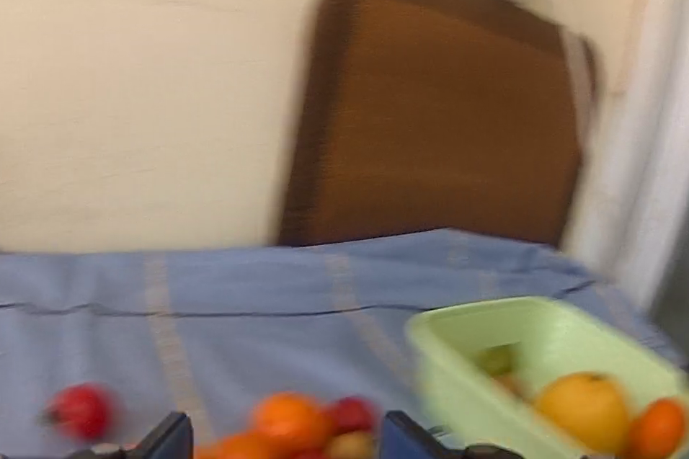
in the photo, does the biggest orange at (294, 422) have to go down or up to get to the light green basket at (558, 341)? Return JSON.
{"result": "up"}
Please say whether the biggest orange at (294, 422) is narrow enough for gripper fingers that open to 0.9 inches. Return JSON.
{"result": false}
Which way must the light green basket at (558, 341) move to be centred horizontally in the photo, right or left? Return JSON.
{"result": "left"}
